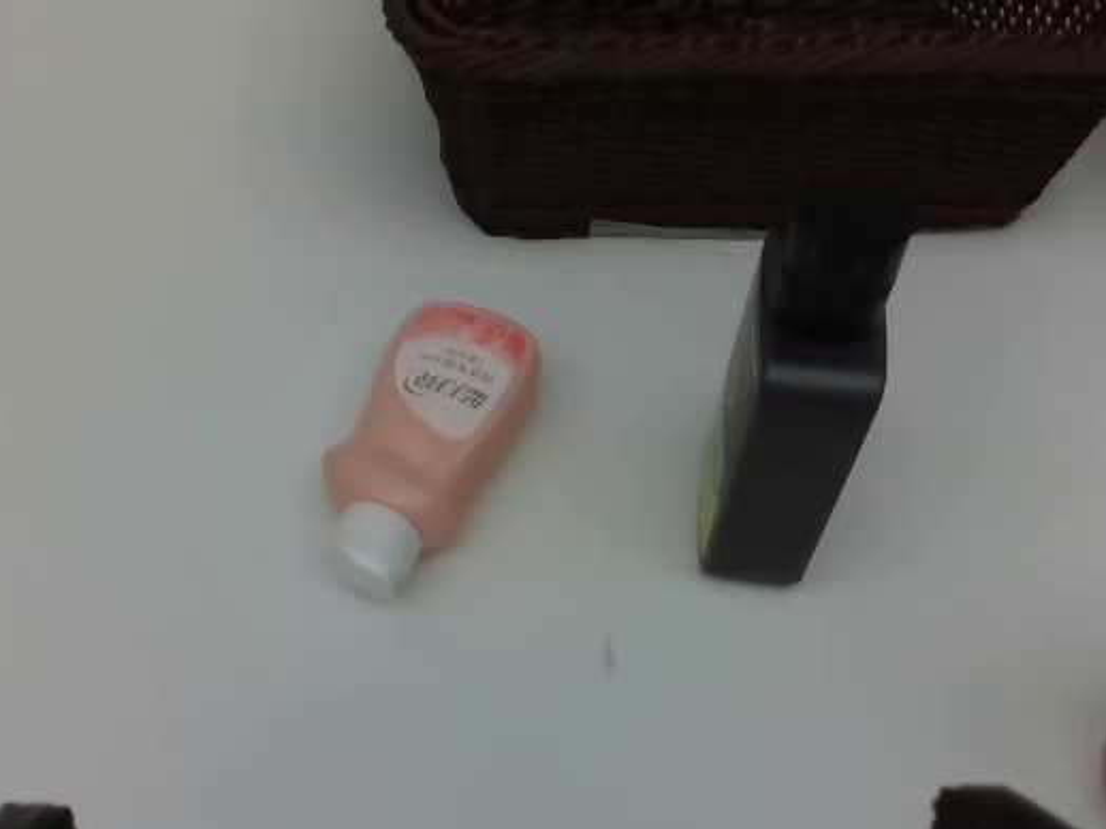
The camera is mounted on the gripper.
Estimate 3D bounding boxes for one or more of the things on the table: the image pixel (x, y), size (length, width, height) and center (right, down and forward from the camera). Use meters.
black bottle: [806, 381]; [0.048, 0.033, 0.141]; [0.067, 0.000, 0.393] m
pink plastic bottle: [455, 385]; [0.112, 0.051, 0.031]; [-0.045, 0.015, 0.440] m

